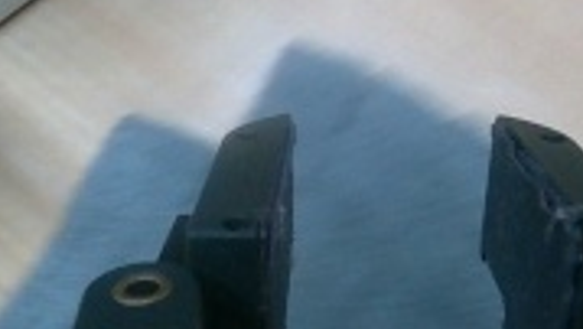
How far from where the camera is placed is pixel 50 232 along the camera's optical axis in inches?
7.07

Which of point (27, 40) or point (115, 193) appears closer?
point (115, 193)

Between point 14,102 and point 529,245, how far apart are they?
15.8 cm

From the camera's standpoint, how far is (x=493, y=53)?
19.9cm

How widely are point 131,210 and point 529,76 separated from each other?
113 millimetres

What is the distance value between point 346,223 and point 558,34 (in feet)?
0.283

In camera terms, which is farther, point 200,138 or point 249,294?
point 200,138

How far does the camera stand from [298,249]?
17.3cm

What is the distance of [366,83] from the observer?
0.644ft

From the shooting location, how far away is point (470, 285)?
16.5 centimetres

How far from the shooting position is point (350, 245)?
6.80 inches

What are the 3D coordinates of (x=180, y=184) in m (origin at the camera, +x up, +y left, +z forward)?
(-0.005, 0.028, 0.184)

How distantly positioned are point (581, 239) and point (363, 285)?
97mm

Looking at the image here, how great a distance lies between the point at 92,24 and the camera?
0.211m

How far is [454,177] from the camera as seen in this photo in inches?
7.11

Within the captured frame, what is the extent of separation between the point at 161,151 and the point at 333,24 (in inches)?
2.47

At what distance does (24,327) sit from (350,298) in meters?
0.076

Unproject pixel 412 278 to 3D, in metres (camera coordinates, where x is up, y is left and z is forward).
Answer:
(-0.027, -0.029, 0.167)

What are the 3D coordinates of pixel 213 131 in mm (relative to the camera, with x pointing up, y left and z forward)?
(9, 21, 191)

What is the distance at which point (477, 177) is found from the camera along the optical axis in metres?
0.180

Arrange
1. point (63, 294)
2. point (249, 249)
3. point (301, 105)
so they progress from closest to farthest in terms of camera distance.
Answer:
point (249, 249) → point (63, 294) → point (301, 105)

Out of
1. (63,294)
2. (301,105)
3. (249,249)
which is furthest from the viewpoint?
(301,105)
